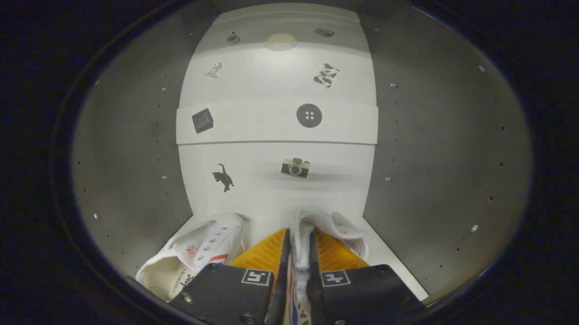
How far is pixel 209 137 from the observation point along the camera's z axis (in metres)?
0.230

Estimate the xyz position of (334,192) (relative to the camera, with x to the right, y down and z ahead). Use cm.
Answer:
(7.4, 5.7, 25.0)

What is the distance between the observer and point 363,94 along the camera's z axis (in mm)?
216

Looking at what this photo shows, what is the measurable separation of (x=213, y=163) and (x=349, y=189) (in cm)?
23.3

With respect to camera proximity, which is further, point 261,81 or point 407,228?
point 261,81

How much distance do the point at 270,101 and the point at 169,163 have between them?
0.667 feet

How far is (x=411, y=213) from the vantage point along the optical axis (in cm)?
13.6

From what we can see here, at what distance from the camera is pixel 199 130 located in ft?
0.745

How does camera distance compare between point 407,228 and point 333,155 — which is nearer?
point 407,228

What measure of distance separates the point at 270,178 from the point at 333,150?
0.110 metres

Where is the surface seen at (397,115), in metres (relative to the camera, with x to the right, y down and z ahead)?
(0.143, -0.075, 0.167)

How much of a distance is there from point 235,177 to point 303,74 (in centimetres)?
21.7

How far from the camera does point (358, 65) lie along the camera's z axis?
0.672 ft

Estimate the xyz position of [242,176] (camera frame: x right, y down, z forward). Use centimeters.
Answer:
(-7.5, 2.4, 24.4)

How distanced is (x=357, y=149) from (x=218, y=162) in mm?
224

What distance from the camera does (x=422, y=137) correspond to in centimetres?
12.5

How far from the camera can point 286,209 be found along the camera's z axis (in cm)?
25.6

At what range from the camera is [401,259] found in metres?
0.128

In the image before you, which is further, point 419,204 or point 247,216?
point 247,216

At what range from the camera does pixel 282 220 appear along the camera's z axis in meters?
0.261

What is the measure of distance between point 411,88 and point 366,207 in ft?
0.772
